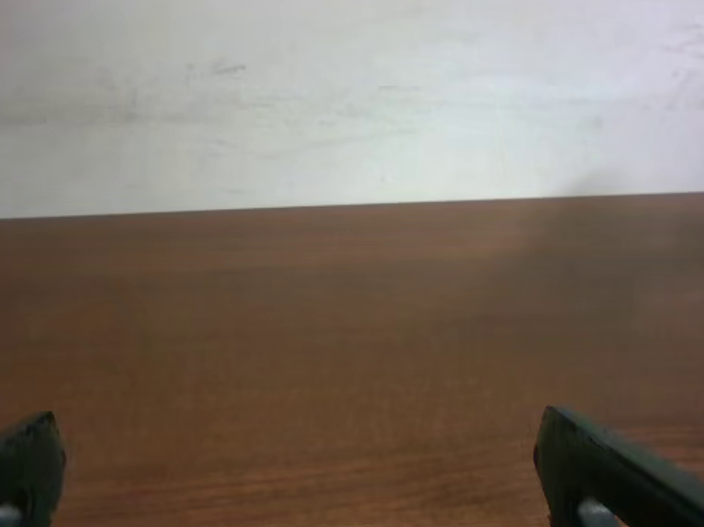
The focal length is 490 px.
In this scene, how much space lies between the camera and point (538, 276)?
501 mm

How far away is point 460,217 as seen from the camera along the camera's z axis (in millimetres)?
616

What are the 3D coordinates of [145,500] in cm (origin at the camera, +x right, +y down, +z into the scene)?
(-11.8, 13.5, 26.7)

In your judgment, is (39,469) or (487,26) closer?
(39,469)

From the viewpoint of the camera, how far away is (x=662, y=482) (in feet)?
0.226

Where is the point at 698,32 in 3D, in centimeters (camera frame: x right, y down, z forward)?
(40.2, -27.0, 60.8)

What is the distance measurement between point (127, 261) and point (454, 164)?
1.348 ft

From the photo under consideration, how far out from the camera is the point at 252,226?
0.578m

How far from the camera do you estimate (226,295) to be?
0.449 meters

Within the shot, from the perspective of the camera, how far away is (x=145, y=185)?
0.585 m

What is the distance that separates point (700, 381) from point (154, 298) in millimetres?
443

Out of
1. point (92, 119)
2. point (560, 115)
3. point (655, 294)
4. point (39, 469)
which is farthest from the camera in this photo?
point (560, 115)

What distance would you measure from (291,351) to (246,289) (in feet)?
0.335

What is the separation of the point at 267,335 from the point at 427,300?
150mm

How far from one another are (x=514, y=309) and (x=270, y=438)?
9.87 inches

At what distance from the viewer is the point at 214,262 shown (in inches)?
19.72

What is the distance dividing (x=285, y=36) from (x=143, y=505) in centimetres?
47.3

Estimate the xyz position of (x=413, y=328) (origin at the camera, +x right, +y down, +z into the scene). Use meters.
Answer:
(0.051, 0.055, 0.419)

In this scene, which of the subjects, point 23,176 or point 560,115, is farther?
point 560,115

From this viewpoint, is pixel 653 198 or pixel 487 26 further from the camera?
pixel 653 198

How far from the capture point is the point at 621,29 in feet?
1.939

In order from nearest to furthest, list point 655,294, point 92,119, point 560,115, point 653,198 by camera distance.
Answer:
1. point 655,294
2. point 92,119
3. point 560,115
4. point 653,198

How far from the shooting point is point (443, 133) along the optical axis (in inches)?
24.22
